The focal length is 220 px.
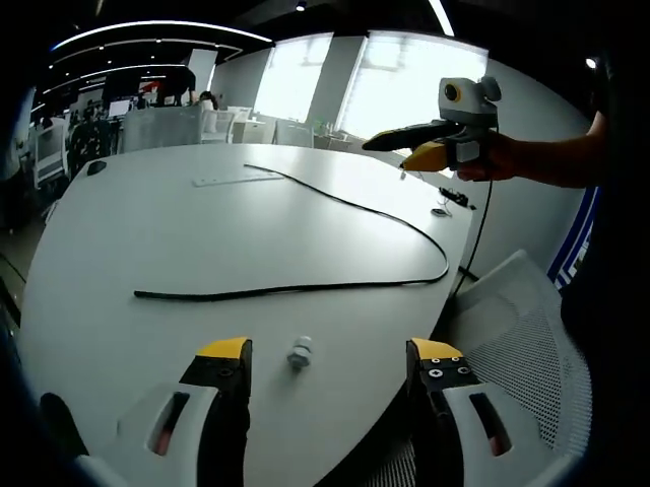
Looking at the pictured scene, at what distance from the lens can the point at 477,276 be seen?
2.084 metres

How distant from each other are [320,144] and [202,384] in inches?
115.65

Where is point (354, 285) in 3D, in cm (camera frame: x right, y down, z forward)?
(4.0, 6.0, 31.8)

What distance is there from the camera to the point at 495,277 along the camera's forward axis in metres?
0.306

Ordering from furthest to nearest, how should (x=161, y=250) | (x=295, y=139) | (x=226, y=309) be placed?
(x=295, y=139)
(x=161, y=250)
(x=226, y=309)

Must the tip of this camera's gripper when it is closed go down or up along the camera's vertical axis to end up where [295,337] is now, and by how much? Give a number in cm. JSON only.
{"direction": "down", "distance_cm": 4.1}

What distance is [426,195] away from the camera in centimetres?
119.0

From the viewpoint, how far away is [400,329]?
26.4 cm

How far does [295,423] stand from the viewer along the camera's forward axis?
136 millimetres

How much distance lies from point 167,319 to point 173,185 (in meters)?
0.414

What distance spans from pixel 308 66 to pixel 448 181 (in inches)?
128.14

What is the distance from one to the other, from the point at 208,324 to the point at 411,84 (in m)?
3.105

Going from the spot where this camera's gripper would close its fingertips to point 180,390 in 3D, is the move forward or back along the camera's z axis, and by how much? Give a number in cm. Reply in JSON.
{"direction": "back", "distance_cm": 6.3}

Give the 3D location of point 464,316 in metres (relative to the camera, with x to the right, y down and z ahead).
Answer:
(0.247, 0.128, 0.320)

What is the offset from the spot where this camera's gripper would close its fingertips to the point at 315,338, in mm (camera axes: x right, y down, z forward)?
(-18, 44, 107)

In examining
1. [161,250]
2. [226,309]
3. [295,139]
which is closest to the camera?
[226,309]

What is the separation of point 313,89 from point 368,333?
13.185 ft

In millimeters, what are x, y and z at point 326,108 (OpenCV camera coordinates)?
(-33, -2208, 2940)

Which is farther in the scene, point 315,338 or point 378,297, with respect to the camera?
point 378,297

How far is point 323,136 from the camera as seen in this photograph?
8.515ft

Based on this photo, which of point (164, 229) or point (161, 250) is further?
point (164, 229)

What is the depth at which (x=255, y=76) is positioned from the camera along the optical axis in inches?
150.74

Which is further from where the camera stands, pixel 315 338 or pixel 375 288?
pixel 375 288

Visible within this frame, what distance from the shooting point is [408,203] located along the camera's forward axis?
86.1 cm

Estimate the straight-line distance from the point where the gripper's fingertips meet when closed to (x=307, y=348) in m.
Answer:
0.096

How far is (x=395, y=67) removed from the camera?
2.083m

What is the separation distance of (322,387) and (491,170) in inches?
12.92
